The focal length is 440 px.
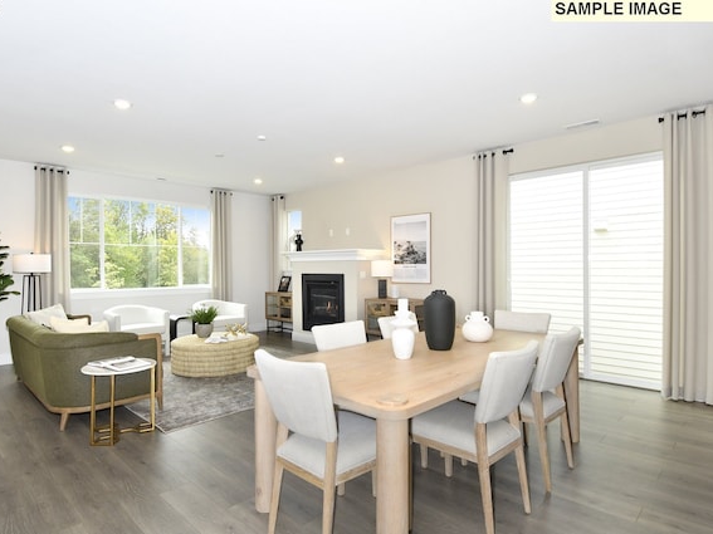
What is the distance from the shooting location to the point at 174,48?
2.81 metres

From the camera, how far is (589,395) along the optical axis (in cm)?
434

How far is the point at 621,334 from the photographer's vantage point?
4697 millimetres

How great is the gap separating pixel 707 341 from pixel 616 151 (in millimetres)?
2023

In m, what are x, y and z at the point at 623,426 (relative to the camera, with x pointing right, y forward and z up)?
(2.10, 3.49, -1.26)

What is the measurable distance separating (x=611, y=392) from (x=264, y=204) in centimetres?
667

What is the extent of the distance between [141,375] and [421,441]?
2.62 meters

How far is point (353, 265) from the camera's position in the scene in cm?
674

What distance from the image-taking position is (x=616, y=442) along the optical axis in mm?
3171

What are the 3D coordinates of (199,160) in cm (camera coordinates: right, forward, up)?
(-212, 584, 144)

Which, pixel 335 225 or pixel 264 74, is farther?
pixel 335 225

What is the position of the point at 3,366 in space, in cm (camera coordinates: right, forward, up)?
(-459, 556, -129)

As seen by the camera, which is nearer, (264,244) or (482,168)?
(482,168)

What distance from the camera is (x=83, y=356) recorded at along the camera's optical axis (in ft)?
11.3

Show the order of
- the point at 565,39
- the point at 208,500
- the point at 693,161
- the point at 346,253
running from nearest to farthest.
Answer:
the point at 208,500 < the point at 565,39 < the point at 693,161 < the point at 346,253

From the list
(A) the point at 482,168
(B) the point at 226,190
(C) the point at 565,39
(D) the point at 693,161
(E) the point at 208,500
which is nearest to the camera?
(E) the point at 208,500

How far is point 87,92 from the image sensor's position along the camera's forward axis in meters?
3.49

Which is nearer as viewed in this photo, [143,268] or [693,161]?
[693,161]

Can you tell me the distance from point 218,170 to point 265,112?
105 inches

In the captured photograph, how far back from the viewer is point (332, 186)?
7.75 meters

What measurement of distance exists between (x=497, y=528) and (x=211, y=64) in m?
3.32

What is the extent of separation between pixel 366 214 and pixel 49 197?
15.1ft

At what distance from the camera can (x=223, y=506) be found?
2.31 m
